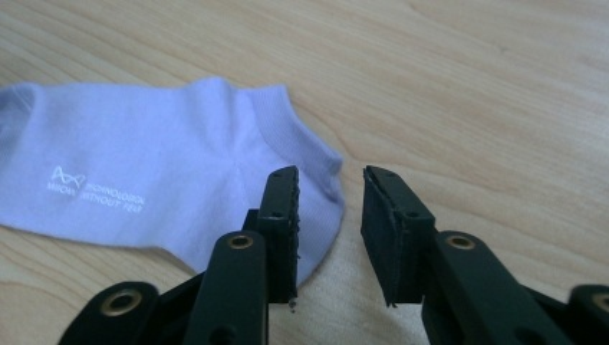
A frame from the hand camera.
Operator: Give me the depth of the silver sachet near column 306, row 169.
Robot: no silver sachet in view
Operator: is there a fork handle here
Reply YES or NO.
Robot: NO
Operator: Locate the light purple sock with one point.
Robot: column 144, row 178
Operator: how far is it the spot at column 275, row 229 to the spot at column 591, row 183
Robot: roughly 13.1 cm
